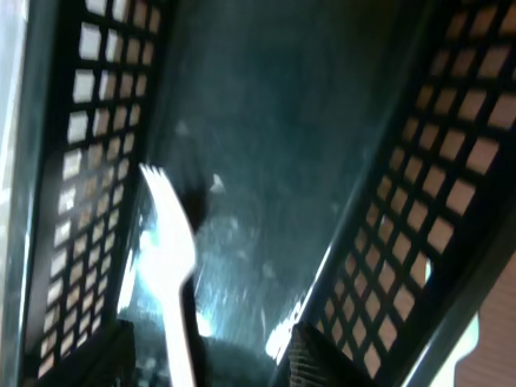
Which direction of camera yaw, left or right, would bring the black basket at x=476, y=109 closer to the middle of the image?
right
If a hand at the photo's centre reaches for the black basket at x=476, y=109, does it go left or right?
right
